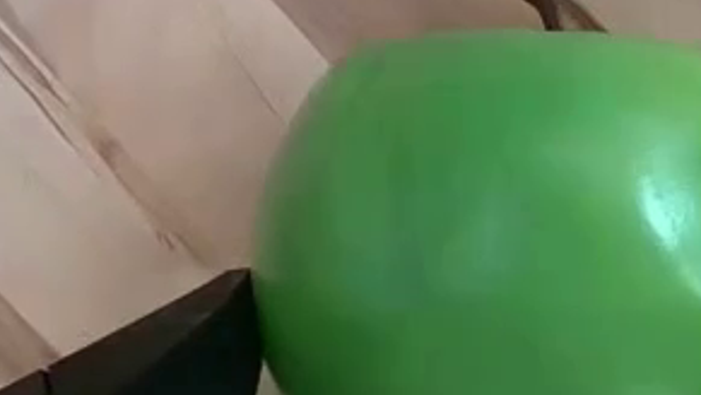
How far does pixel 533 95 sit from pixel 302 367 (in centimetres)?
4.1

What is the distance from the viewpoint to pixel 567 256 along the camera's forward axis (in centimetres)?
7.6

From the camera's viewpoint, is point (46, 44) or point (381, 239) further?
point (46, 44)

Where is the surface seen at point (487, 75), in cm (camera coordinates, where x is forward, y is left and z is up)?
(8.4, -1.5, 1.3)

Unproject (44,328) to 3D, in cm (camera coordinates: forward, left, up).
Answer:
(18.3, 6.5, -2.8)

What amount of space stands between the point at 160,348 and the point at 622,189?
0.049 m

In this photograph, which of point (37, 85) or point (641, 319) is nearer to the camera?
point (641, 319)

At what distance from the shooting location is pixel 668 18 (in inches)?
5.42

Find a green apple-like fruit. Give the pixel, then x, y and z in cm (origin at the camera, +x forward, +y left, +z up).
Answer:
(550, 297), at (7.7, -2.0, -1.0)

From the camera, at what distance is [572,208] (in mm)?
76

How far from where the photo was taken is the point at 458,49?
3.52 inches

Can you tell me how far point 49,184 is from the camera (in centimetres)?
17.5

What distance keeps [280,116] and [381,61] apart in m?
0.069

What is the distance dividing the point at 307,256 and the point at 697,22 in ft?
0.303

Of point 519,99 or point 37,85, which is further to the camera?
point 37,85

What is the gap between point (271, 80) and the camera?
0.159m

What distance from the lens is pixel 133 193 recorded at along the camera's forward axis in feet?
0.561

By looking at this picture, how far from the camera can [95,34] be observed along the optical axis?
165 mm
